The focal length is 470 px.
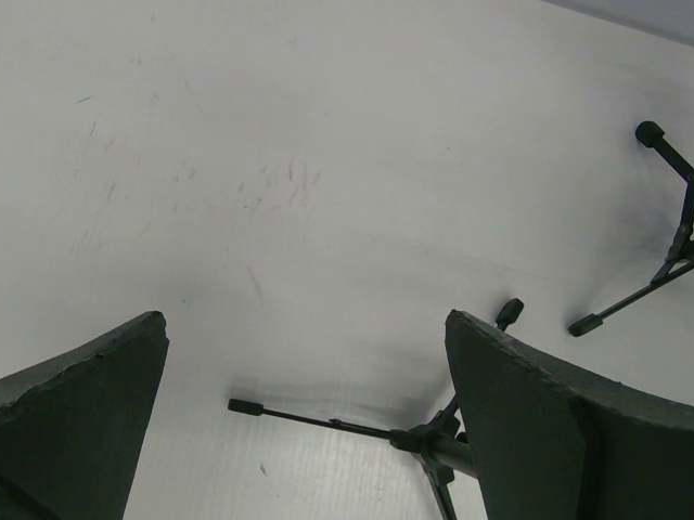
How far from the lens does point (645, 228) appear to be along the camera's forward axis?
39.2cm

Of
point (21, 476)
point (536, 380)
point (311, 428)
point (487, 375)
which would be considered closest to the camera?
point (21, 476)

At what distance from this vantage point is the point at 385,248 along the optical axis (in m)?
0.346

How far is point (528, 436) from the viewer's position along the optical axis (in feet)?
0.316

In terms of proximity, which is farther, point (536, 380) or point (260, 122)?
point (260, 122)

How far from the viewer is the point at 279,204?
13.33 inches

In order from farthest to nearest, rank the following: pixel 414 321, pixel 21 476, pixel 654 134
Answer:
pixel 654 134, pixel 414 321, pixel 21 476

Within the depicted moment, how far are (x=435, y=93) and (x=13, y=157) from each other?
0.319 m

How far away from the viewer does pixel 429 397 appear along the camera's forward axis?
32.5cm

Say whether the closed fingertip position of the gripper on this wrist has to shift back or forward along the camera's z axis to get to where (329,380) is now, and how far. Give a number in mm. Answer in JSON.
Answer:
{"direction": "forward", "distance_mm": 166}

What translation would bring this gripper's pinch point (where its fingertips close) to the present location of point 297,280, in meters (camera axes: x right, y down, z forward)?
(-0.022, -0.006, 0.179)

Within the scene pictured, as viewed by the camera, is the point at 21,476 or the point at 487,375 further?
the point at 487,375

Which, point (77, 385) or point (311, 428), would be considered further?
point (311, 428)

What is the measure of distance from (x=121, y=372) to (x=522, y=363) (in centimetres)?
9.1

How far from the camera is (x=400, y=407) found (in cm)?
31.9

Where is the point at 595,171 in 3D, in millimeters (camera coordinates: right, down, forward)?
(202, -72, 396)

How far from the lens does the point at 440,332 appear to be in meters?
0.337

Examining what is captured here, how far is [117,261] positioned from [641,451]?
0.311 m

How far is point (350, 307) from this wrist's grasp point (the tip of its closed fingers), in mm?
182

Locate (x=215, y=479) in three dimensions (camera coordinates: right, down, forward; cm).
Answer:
(-8.2, 13.7, 28.6)

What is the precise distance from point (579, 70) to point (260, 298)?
33.7cm

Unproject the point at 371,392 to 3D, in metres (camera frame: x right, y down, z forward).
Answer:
(0.016, 0.089, 0.318)

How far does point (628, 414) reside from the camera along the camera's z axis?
72mm

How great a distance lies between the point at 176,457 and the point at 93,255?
0.144 metres

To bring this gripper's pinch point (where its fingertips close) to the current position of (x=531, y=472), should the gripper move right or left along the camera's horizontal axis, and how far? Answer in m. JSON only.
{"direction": "right", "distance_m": 0.049}

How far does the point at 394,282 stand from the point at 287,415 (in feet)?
0.386

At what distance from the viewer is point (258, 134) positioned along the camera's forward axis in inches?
13.75
